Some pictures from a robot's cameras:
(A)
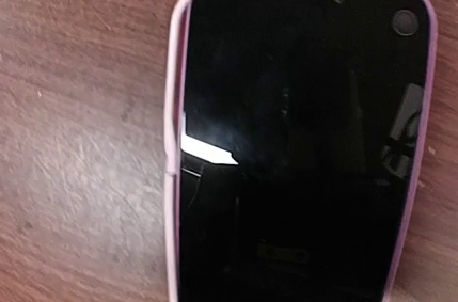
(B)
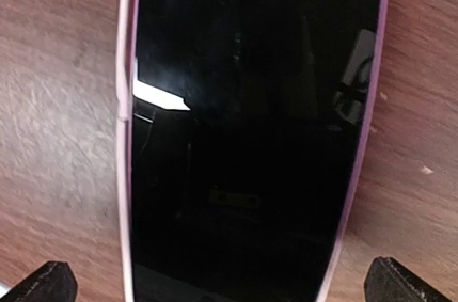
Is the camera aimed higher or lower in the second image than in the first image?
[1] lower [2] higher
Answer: 1
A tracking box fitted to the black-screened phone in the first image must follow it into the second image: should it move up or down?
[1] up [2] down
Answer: 1
